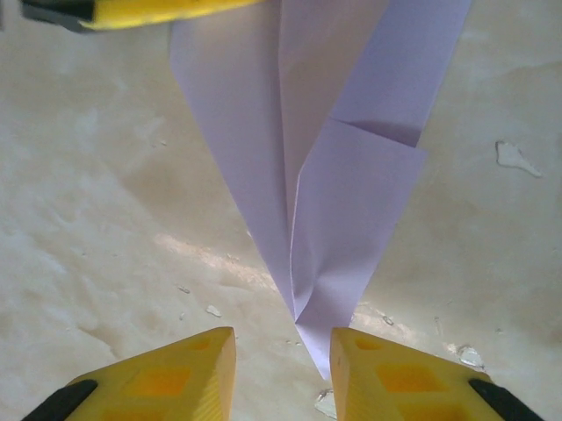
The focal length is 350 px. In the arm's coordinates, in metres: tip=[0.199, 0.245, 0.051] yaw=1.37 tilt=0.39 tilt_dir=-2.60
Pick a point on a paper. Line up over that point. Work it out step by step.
Paper: at (334, 193)
Going straight down, the gripper lands at: (311, 287)
Gap right in the image ≈ 0.008 m
Gap up in the image ≈ 0.036 m
Image right, in the arm's axes = (cos(yaw), sin(yaw)) = (cos(1.37), sin(1.37)) = (0.199, 0.980)
Image up, in the arm's axes = (-sin(yaw), cos(yaw)) = (-0.980, 0.199)
Move = gap right * image right + gap up * image up = 0.008 * (0.199, 0.980) + 0.036 * (-0.980, 0.199) = (-0.034, 0.015) m
Target = tip + move = (0.199, 0.245) + (-0.034, 0.015) = (0.165, 0.260) m
Length of the move = sqrt((-0.034)^2 + 0.015^2) = 0.037 m
Lined up before the move (within 0.02 m)? 0.037 >= 0.02, so no
